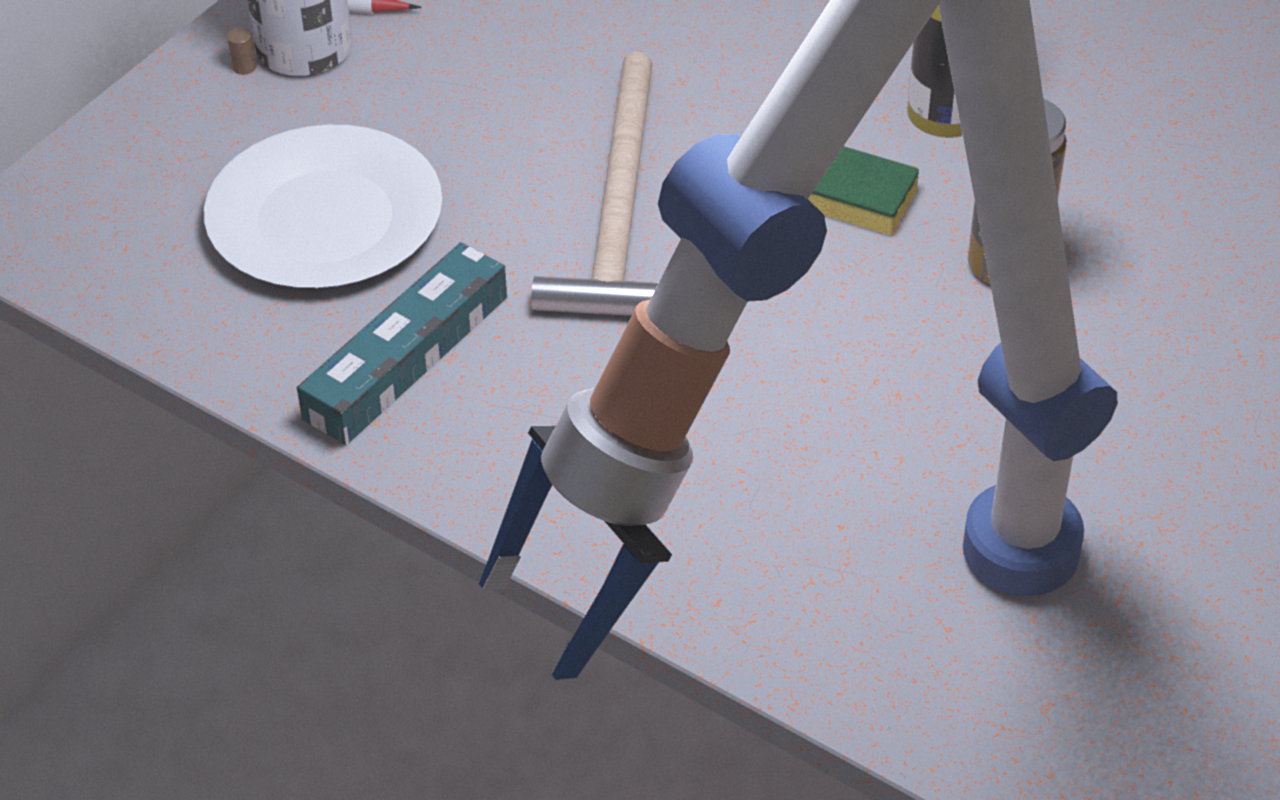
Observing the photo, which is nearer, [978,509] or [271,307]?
[978,509]

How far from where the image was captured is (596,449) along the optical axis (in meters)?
1.316

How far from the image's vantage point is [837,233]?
6.325 ft

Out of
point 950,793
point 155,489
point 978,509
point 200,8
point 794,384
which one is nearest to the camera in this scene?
point 950,793

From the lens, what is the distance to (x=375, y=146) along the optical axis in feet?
6.501

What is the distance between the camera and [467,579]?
2760mm

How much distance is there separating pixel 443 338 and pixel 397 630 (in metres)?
0.941

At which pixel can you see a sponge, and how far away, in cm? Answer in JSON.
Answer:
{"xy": [866, 190], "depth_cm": 192.3}

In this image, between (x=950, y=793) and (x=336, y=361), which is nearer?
(x=950, y=793)

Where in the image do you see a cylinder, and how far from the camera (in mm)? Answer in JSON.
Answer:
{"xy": [241, 50], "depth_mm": 2045}

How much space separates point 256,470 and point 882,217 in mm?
1170

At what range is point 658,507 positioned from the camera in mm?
1341

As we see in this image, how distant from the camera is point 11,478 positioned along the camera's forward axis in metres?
2.470

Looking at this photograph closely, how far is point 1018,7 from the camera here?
1.264m

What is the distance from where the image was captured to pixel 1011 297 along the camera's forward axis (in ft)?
4.808

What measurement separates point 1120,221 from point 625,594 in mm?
742

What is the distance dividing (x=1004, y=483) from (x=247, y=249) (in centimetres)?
63.5

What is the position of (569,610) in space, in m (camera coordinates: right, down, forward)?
(-0.048, 0.145, 1.683)

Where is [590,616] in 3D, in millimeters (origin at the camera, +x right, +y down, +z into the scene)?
(-27, 120, 1358)
